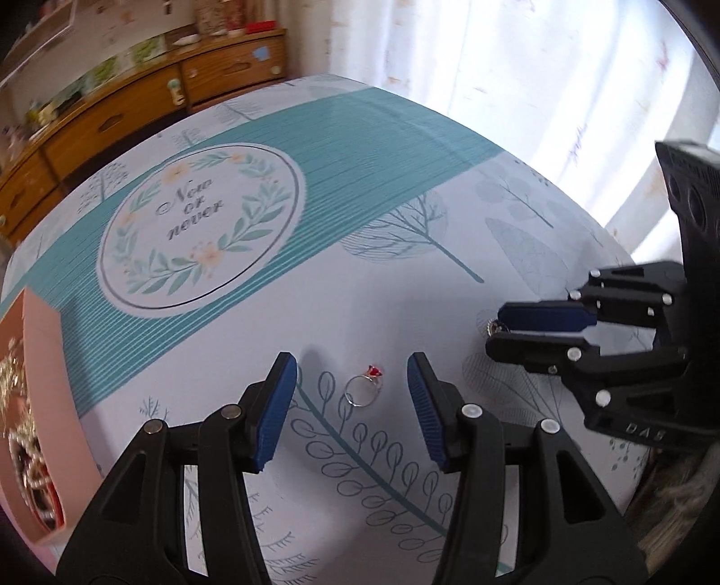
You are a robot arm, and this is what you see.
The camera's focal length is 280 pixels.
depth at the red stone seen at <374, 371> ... 13.9 centimetres
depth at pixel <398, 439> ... 12.1 centimetres
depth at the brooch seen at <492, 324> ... 14.8 centimetres
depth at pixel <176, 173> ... 23.0 centimetres
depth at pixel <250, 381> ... 13.3 centimetres
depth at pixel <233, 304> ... 15.7 centimetres
